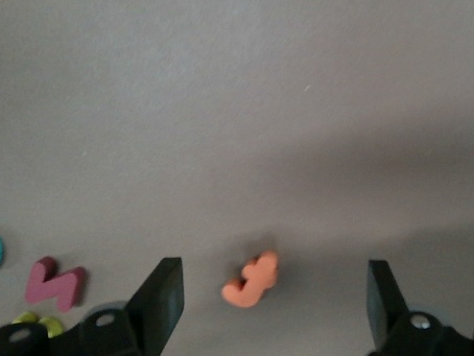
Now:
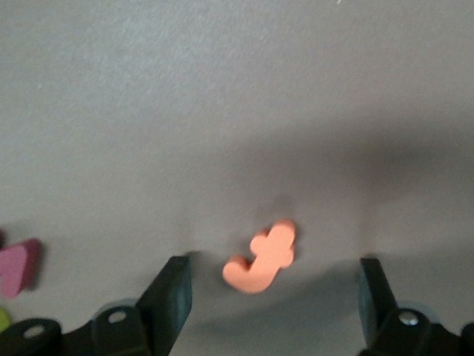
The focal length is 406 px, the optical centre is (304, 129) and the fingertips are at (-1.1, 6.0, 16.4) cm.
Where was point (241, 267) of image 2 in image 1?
[236, 288]
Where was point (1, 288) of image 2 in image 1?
[58, 304]
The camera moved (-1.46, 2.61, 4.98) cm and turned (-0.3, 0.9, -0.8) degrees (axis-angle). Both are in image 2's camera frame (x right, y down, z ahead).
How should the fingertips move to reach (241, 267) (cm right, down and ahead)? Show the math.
In image 1: (236, 288)
Lens distortion: small
Corrected for the turn = (236, 288) rotated by (0.3, -0.9, 0.8) degrees = (227, 285)
Parallax in y = 285 - 267 = 18 px
Pixels from centre = 285 - 129 = 156 px
Depth = (focal length × move down - pixels from centre × move ahead) / parallax = (406 × 2.61 - 156 × 4.98) / 18 = (1059.66 - 776.88) / 18 = 282.78 / 18 = 15.7 cm
Right of the camera = (x - centre x) × depth / focal length = (241 - 304) × 15.7 / 406 = -2.4 cm
Down from the camera = (y - centre y) × depth / focal length = (267 - 129) × 15.7 / 406 = 5.3 cm
From the fingertips = (right, down, depth) - fingertips = (-2.4, 5.3, 15.7) - (-1.1, 6.0, 16.4) = (-1.3, -0.7, -0.7) cm
Between the fingers? yes
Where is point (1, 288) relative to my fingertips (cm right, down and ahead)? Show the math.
In image 1: (58, 304)
Lens distortion: small
Corrected for the turn = (58, 304) rotated by (0.3, -0.9, 0.8) degrees = (47, 300)
Parallax in x = 47 - 1 = 46 px
Pixels from centre = 47 - 304 = -257 px
Depth = (focal length × move right - pixels from centre × move ahead) / parallax = (406 × (-1.46) - (-257) × 4.98) / 46 = (-592.76 - (-1279.86)) / 46 = 687.1 / 46 = 14.9 cm
Right of the camera ≈ -11.3 cm
Down from the camera ≈ 5.9 cm
From the fingertips = (right, down, depth) - fingertips = (-11.3, 5.9, 14.9) - (-1.1, 6.0, 16.4) = (-10.2, -0.1, -1.5) cm
Between the fingers? no
